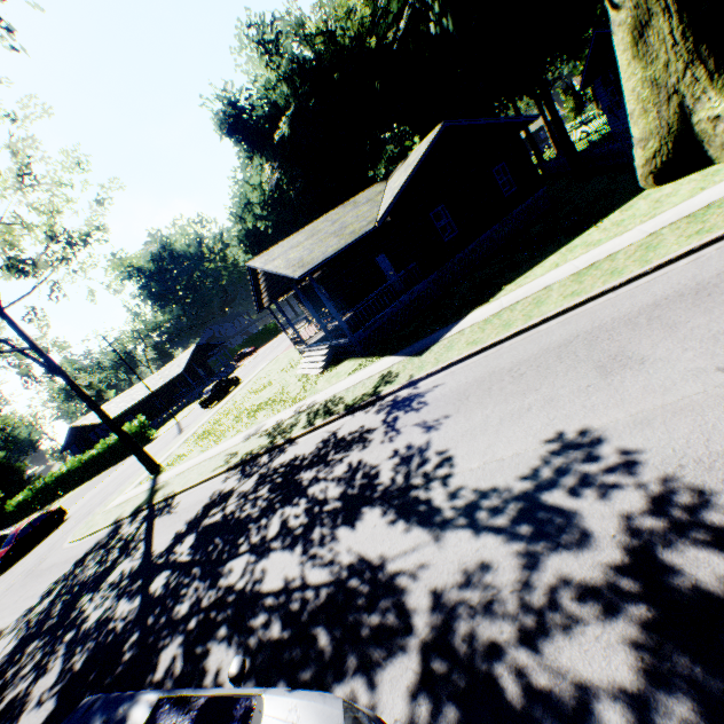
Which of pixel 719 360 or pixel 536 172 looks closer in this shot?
pixel 719 360

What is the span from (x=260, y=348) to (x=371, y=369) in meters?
56.4

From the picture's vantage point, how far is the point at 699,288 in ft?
21.5

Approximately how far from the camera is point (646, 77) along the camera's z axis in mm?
11439

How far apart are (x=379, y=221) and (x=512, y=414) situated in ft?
40.1

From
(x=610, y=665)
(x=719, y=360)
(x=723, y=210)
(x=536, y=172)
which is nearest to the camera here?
(x=610, y=665)

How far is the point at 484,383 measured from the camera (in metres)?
8.19

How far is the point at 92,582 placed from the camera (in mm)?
12178

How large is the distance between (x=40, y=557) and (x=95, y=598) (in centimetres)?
1518

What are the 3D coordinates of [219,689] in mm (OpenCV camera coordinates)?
(-1352, 3097, 3478)

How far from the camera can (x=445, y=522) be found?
535cm

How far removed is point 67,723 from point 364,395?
8.97 metres

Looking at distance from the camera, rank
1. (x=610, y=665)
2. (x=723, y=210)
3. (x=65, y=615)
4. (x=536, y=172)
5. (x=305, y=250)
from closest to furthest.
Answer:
(x=610, y=665), (x=723, y=210), (x=65, y=615), (x=305, y=250), (x=536, y=172)

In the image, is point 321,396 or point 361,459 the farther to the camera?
point 321,396

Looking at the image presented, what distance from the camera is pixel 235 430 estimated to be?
19.5 metres

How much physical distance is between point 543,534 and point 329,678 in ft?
10.0

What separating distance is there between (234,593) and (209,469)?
935 centimetres

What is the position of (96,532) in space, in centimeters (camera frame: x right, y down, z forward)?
(-1304, 835, 1806)

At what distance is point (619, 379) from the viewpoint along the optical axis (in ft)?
18.9

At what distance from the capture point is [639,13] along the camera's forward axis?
1084 centimetres

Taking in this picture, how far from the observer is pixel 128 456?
4058 centimetres

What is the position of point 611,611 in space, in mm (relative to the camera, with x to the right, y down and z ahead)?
(2251, 2250, 3307)

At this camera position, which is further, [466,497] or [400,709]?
[466,497]
